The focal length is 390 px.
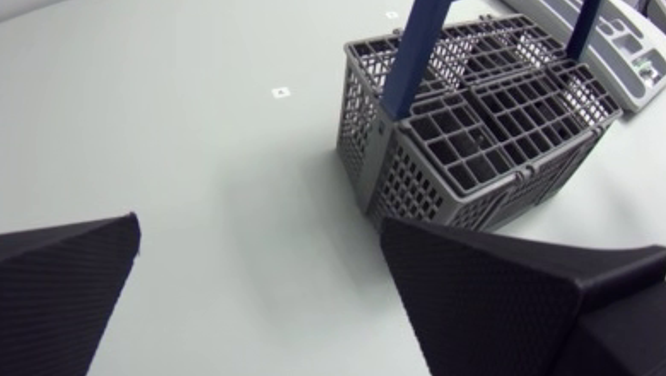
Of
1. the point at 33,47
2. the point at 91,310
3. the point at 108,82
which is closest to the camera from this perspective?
the point at 91,310

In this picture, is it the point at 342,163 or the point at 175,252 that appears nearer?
the point at 175,252

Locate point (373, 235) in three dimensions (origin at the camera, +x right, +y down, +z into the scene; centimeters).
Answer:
(3.4, 4.0, 32.3)

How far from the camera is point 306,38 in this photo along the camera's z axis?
467 millimetres

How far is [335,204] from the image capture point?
0.336 metres

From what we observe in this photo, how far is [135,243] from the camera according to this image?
0.097m

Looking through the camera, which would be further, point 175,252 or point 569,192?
point 569,192

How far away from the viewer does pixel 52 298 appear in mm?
57

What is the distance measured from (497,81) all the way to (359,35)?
0.864 ft

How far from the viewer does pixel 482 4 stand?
22.65 inches

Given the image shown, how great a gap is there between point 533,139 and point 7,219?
1.503 ft

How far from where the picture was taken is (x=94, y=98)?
376 millimetres

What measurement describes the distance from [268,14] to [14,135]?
0.375 m

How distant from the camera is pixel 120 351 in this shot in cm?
24.1

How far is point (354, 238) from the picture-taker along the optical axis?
0.320 metres

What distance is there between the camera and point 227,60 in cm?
43.0

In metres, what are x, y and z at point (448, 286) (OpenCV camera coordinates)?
(0.026, 0.022, 0.082)

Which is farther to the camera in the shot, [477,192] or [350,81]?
[350,81]

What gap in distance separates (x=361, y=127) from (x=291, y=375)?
0.188m

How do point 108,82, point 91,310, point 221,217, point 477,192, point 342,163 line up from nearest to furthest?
point 91,310 → point 477,192 → point 221,217 → point 342,163 → point 108,82

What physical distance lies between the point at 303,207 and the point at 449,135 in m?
0.149

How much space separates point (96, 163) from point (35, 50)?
28.1cm

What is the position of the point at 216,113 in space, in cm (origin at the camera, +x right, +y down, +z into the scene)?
(-12.0, -7.6, 38.1)
